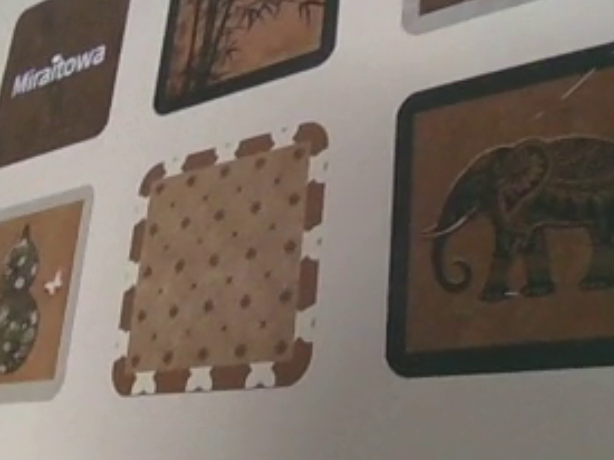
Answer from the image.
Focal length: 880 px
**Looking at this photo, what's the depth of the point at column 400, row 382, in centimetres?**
10.8cm

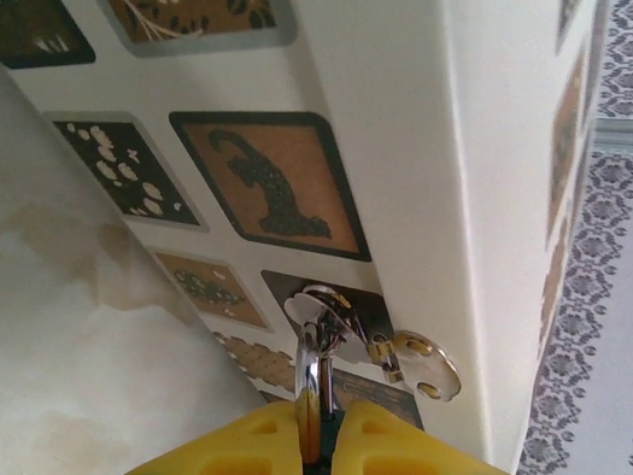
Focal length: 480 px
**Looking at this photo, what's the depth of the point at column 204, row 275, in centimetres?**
11.7cm

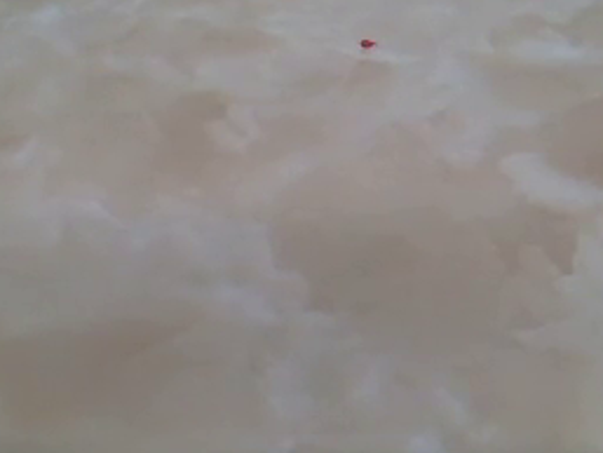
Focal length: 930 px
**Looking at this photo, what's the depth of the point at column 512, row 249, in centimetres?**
21.8cm

